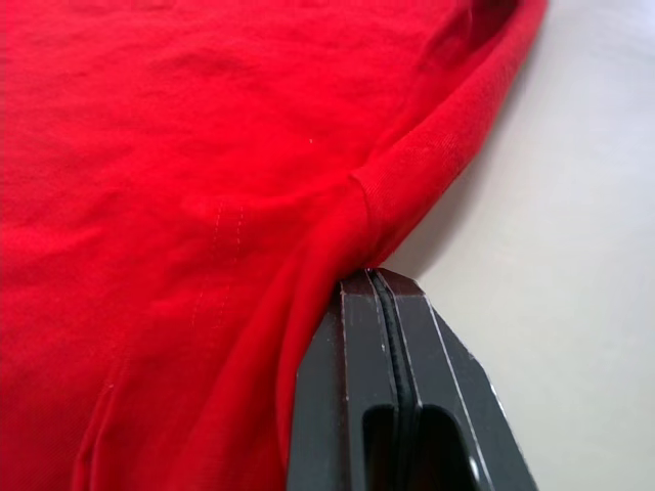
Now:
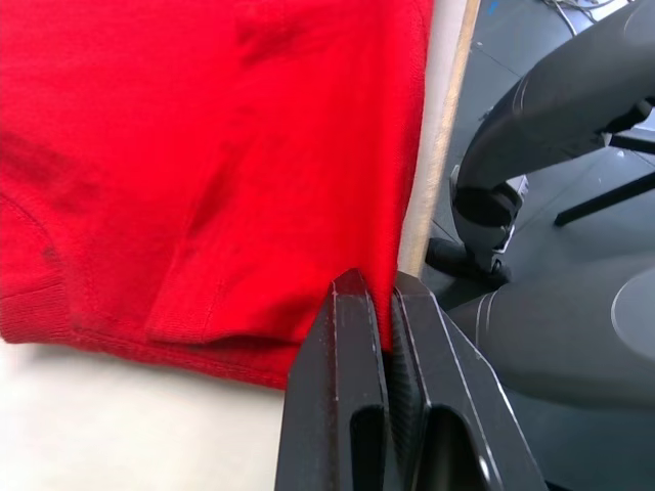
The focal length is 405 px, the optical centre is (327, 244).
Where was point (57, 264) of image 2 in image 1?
out of view
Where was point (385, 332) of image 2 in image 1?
on the gripper
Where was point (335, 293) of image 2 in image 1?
on the gripper
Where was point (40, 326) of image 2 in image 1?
out of view
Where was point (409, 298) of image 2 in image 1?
on the gripper
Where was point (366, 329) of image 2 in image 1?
on the gripper
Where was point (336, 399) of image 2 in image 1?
on the gripper
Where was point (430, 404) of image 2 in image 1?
on the gripper
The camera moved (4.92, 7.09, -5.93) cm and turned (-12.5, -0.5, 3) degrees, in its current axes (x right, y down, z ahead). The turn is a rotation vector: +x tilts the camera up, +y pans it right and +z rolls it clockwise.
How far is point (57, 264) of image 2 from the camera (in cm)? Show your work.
Match in image 1: out of view, so can't triangulate
Estimated depth ~ 11.0 cm
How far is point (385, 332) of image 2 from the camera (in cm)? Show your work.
Match in image 1: it moves with the camera, so can't triangulate
Estimated depth ~ 7.5 cm
